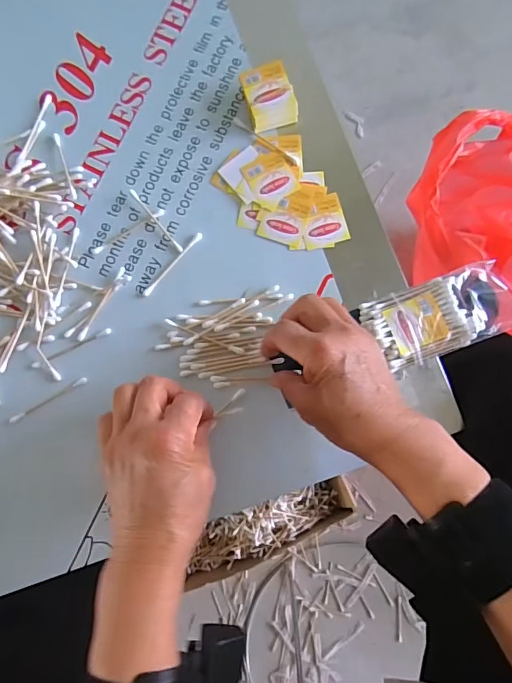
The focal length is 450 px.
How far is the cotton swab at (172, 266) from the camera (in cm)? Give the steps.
Edges: (201, 233), (142, 297)
Real size ~ 7.7 cm
Apparent size = sqrt((201 - 142)**2 + (297 - 233)**2) = 87 px
Distance = focal length * real size / apparent size = 450 * 7.7 / 87 = 39.8 cm
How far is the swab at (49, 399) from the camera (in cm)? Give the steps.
Edges: (7, 423), (87, 378)
Real size ~ 7.9 cm
Apparent size = sqrt((87 - 7)**2 + (423 - 378)**2) = 92 px
Distance = focal length * real size / apparent size = 450 * 7.9 / 92 = 38.6 cm
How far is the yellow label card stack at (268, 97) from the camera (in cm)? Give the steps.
Edges: (260, 65), (279, 128)
Real size ~ 5.9 cm
Apparent size = sqrt((279 - 260)**2 + (128 - 65)**2) = 66 px
Distance = focal length * real size / apparent size = 450 * 5.9 / 66 = 40.2 cm
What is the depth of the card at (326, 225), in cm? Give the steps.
Edges: (328, 193), (328, 248)
Real size ~ 4.8 cm
Apparent size = 248 - 193 = 55 px
Distance = focal length * real size / apparent size = 450 * 4.8 / 55 = 39.3 cm
